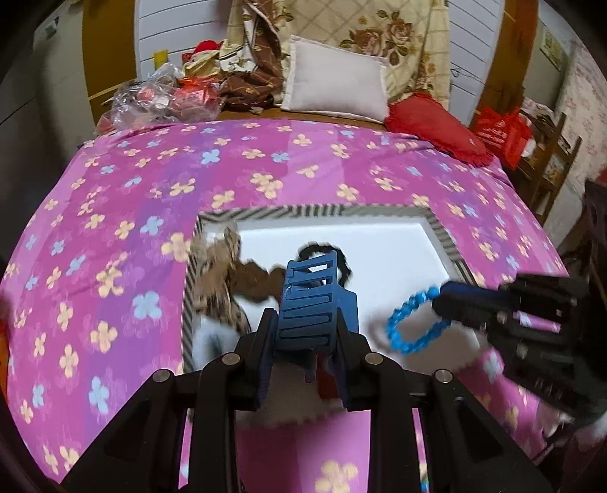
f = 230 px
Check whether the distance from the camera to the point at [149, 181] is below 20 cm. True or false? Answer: False
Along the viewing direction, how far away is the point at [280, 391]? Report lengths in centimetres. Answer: 18.2 cm
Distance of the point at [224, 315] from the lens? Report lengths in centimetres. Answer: 17.0 cm
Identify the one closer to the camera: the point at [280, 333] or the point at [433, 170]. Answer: The point at [280, 333]
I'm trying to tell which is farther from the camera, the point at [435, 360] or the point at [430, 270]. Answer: The point at [430, 270]
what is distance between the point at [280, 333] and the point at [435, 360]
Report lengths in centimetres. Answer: 20.5 cm
